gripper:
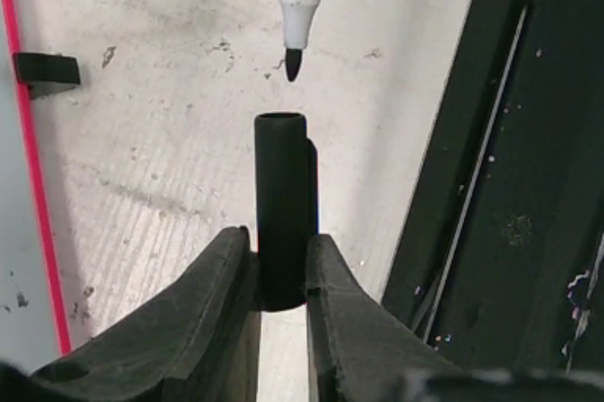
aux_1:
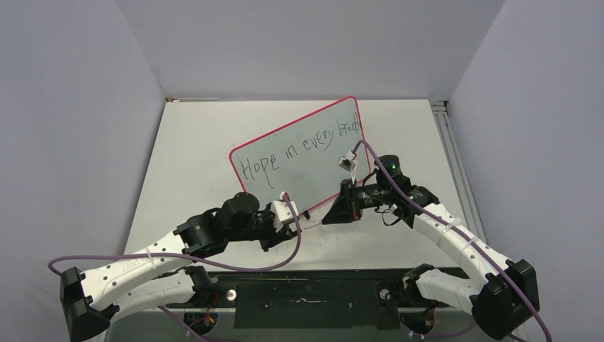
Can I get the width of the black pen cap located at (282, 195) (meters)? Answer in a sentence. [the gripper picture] It's about 0.013 meters across.
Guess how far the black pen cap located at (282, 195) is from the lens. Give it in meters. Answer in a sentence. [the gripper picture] It's 0.141 meters away.
